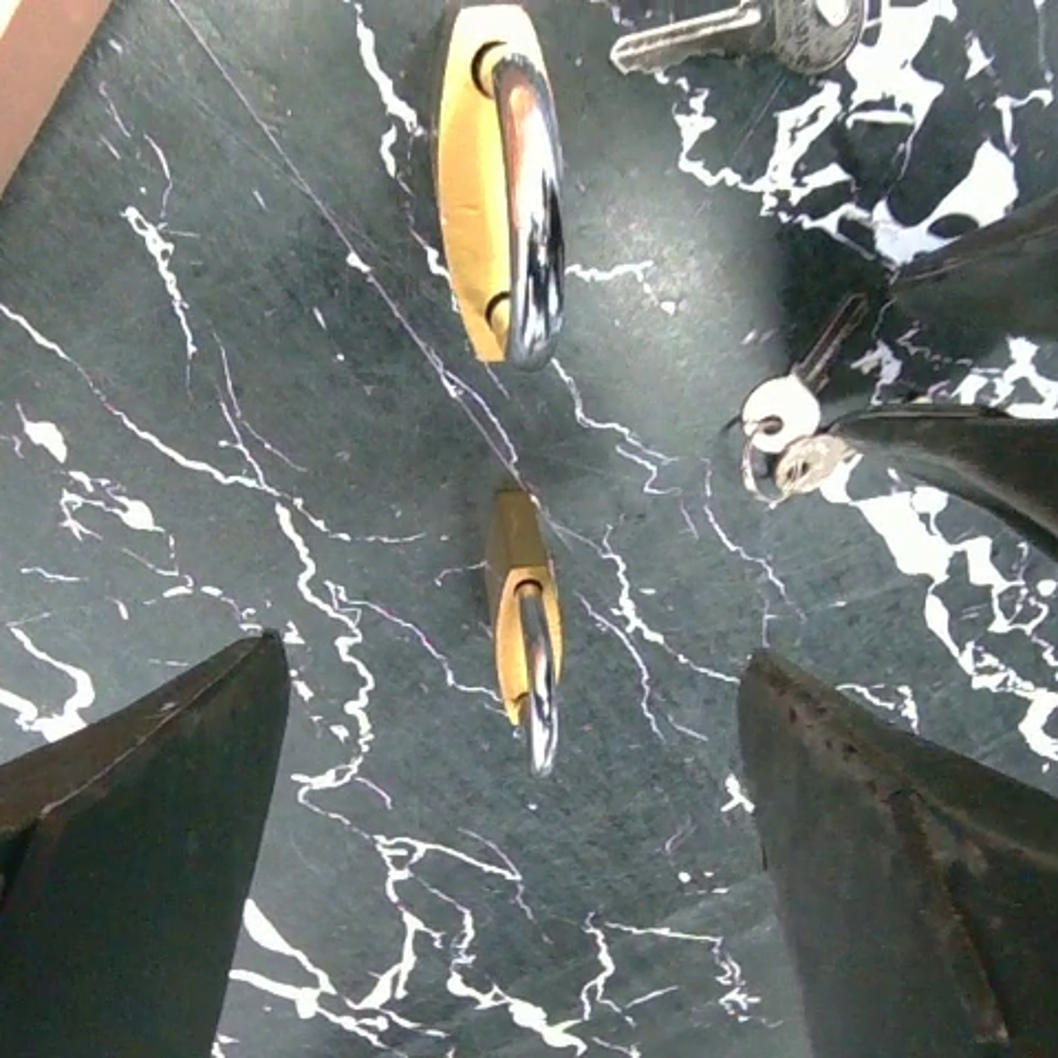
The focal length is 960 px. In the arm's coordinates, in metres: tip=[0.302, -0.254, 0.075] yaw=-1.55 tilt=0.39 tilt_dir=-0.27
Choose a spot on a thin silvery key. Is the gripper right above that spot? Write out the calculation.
Thin silvery key: at (801, 45)
Spot straight below the gripper: (484, 531)
Error right in the picture ≈ 0.057 m
Error up in the picture ≈ 0.083 m
Picture right, in the arm's axes = (cos(yaw), sin(yaw)) = (cos(-1.55), sin(-1.55)) = (0.021, -1.000)
Picture up, in the arm's axes = (-sin(yaw), cos(yaw)) = (1.000, 0.021)
Move = error right × picture right + error up × picture up = 0.057 × (0.021, -1.000) + 0.083 × (1.000, 0.021) = (0.084, -0.055) m
Goal = tip + move = (0.302, -0.254) + (0.084, -0.055) = (0.386, -0.309) m
Length of the move = √(0.084² + (-0.055)²) = 0.100 m
Lined up (within 0.02 m)? 0.100 ≥ 0.02, so no
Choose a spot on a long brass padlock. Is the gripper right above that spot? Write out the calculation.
Long brass padlock: at (521, 578)
Spot straight below the gripper: (484, 531)
Error right in the picture ≈ 0.005 m
Error up in the picture ≈ -0.002 m
Picture right, in the arm's axes = (cos(yaw), sin(yaw)) = (cos(-1.55), sin(-1.55)) = (0.021, -1.000)
Picture up, in the arm's axes = (-sin(yaw), cos(yaw)) = (1.000, 0.021)
Move = error right × picture right + error up × picture up = 0.005 × (0.021, -1.000) + (-0.002) × (1.000, 0.021) = (-0.002, -0.005) m
Goal = tip + move = (0.302, -0.254) + (-0.002, -0.005) = (0.300, -0.259) m
Length of the move = √((-0.002)² + (-0.005)²) = 0.005 m
Lined up (within 0.02 m)? 0.005 < 0.02, so yes
